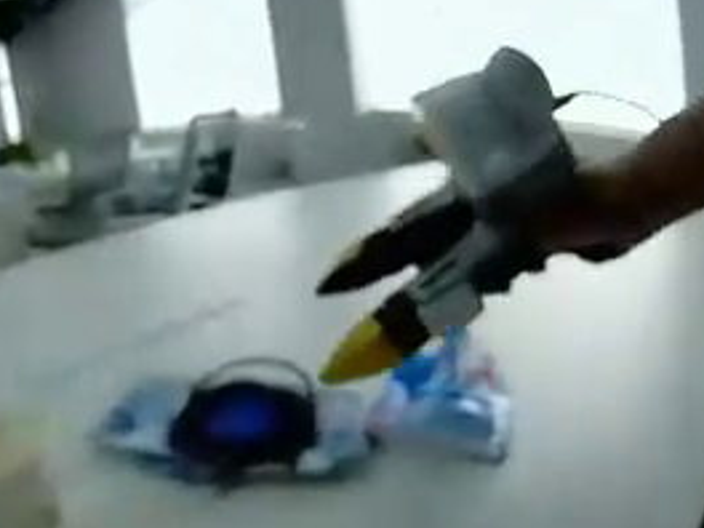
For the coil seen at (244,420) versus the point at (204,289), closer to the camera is the coil seen at (244,420).
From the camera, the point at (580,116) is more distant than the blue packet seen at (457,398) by 1945 millimetres.
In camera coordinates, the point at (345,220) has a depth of 1142 millimetres.
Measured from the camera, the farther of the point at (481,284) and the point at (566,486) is the point at (566,486).
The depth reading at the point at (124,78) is 4602 millimetres.
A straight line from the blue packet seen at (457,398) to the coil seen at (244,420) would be 160 millimetres long.
